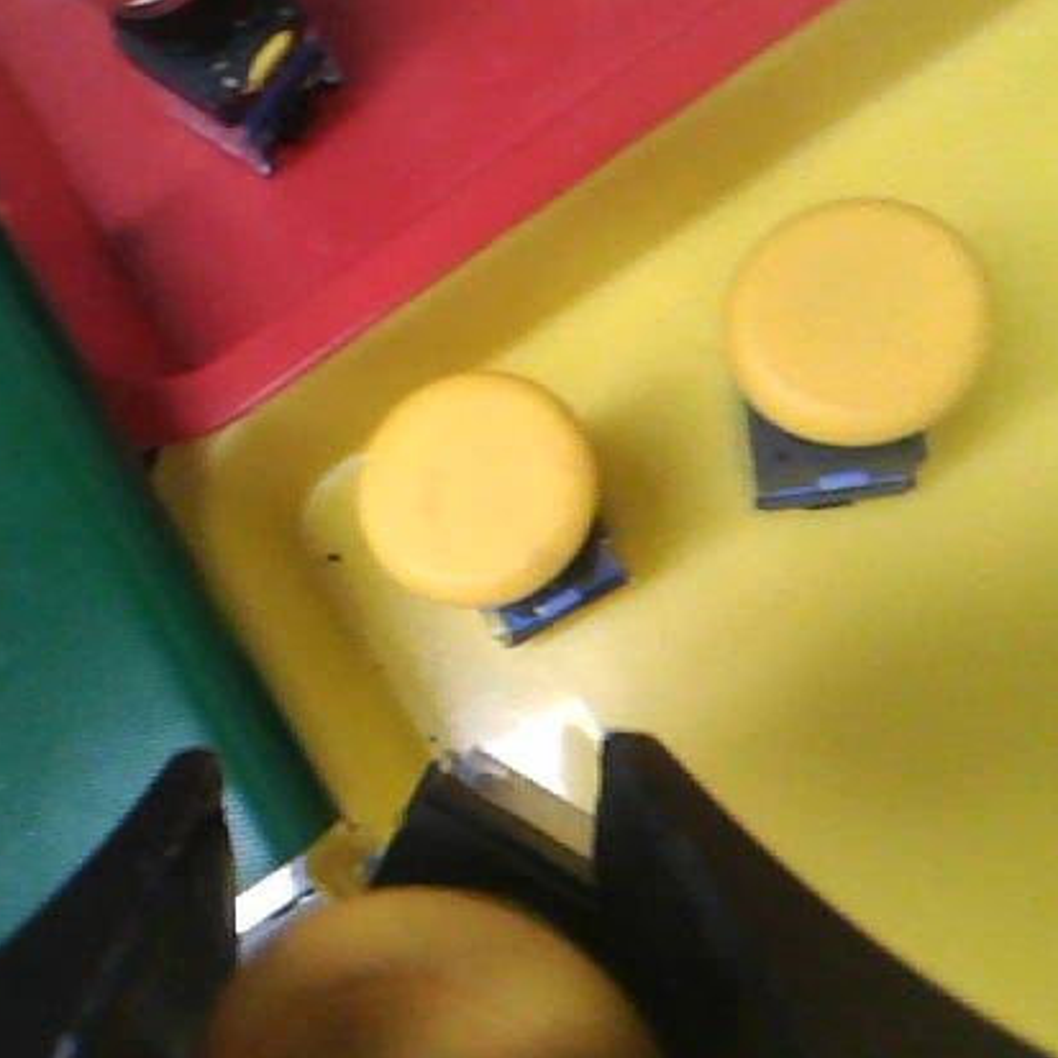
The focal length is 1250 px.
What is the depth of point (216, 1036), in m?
0.09
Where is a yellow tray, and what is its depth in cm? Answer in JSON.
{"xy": [954, 692], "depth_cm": 24.6}
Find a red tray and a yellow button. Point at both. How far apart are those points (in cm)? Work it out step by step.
Red tray: at (201, 277), depth ≈ 30.1 cm
Yellow button: at (856, 308), depth ≈ 18.8 cm
Offset in the image plane ≈ 12.0 cm
Depth offset = 30.1 - 18.8 = 11.3 cm
Distance = √(offset in the image plane² + depth offset²) = √(12.0² + 11.3²) = 16.5 cm
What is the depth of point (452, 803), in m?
0.12
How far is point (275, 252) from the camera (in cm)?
29.8
